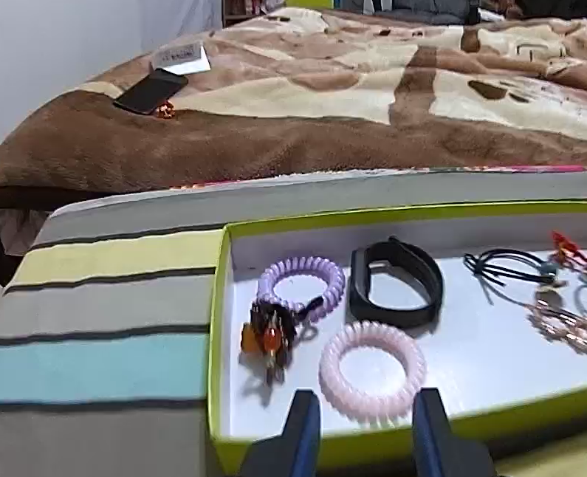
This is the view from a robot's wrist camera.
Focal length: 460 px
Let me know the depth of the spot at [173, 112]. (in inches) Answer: Around 28.7 in.
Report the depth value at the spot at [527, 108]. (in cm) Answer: Close to 70.7 cm.
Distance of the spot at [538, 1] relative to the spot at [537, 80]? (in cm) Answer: I'd say 137.5 cm.
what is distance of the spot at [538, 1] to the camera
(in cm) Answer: That's 182.3 cm.
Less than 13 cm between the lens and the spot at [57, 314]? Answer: no
